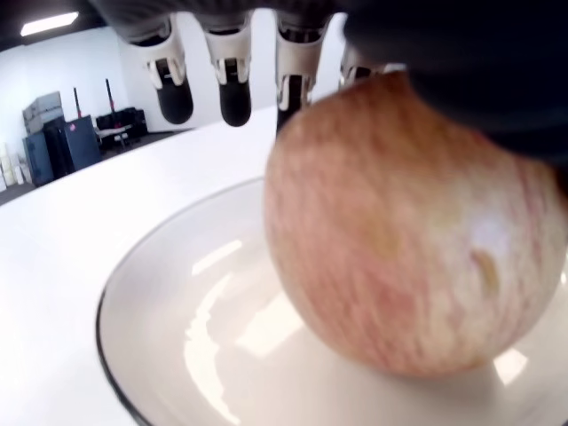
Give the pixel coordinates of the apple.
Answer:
(408, 240)

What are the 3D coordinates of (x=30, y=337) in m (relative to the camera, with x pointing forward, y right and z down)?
(0.151, -0.135, 0.067)

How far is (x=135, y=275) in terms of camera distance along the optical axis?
0.438ft

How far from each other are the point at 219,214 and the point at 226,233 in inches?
0.46

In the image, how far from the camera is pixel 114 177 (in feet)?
1.582

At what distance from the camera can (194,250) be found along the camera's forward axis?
0.534 ft

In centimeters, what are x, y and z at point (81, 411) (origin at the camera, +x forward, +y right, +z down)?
(10.6, -7.6, 7.5)

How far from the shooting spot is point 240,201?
0.192 m

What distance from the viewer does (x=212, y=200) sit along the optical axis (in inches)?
7.38

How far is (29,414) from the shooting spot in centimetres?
10.0

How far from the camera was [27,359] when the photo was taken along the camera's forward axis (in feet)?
0.437

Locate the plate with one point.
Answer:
[169, 319]

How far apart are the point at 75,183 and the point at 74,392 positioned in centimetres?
47.7

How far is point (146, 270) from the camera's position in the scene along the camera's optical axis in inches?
5.50
